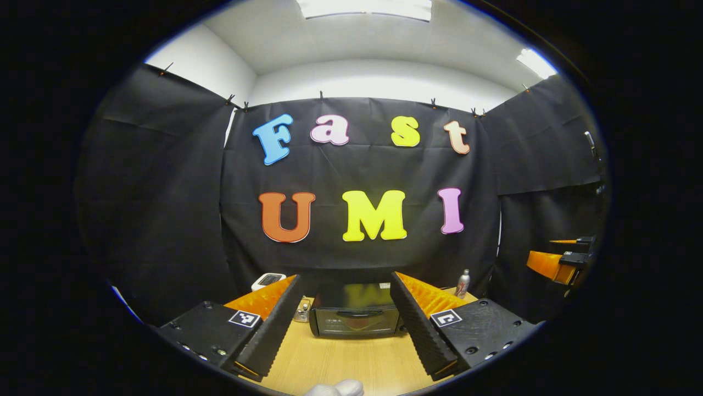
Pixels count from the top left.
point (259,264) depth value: 82.1 cm
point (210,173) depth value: 71.9 cm
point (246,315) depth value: 6.1 cm
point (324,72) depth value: 101.0 cm
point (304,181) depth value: 89.6 cm
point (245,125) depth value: 89.1 cm
